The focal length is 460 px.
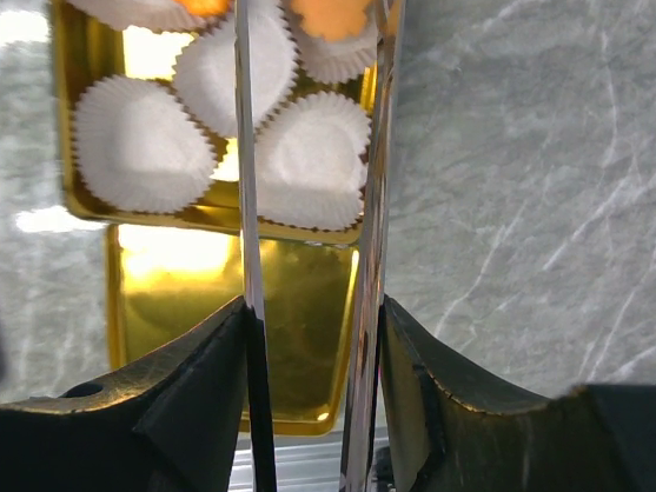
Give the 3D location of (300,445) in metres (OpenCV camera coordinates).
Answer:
(-0.023, 0.173, 0.398)

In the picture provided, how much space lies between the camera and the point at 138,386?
7.8cm

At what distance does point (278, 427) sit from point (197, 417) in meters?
0.315

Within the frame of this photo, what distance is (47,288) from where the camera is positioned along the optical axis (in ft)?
1.083

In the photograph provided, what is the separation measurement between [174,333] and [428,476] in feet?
1.013

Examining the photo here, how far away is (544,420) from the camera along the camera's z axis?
3.9cm

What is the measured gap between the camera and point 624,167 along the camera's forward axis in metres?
0.313

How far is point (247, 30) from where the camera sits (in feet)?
0.785

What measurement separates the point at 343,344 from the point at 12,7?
29.9cm

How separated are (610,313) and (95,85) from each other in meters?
0.391

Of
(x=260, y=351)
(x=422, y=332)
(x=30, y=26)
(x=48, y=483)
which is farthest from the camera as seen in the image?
(x=30, y=26)

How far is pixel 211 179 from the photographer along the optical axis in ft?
0.910

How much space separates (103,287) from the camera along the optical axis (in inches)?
13.04

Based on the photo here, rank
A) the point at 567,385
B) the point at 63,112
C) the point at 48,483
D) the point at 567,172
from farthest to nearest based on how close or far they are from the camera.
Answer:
1. the point at 567,385
2. the point at 567,172
3. the point at 63,112
4. the point at 48,483

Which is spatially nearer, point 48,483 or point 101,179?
point 48,483

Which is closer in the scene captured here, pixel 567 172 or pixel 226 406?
pixel 226 406

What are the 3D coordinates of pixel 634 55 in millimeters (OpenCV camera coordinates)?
(190, -118, 285)

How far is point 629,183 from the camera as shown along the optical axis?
317mm

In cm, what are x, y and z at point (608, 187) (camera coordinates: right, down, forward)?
(19.4, -4.0, 31.8)

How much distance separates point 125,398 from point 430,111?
0.265 metres

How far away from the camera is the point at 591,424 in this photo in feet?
0.105

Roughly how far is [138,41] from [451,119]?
7.42 inches
